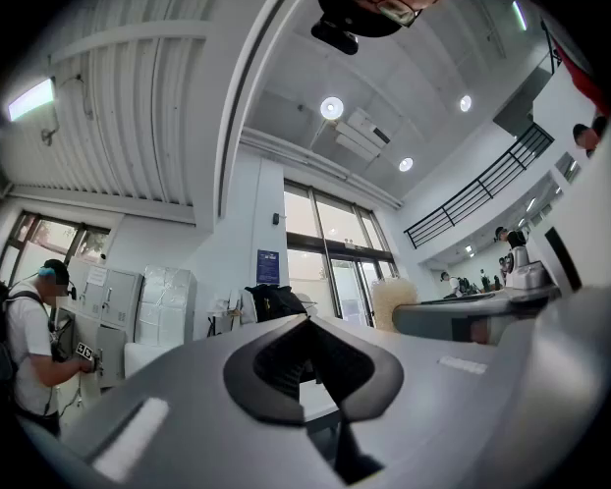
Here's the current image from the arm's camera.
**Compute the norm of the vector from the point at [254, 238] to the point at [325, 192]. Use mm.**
3302 millimeters

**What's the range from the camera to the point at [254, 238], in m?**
2.089 meters

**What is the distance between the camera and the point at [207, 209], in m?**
1.484 meters

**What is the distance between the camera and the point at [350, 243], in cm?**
359.3 centimeters

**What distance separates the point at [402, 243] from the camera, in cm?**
472.5 centimeters

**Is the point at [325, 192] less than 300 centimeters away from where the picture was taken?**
no

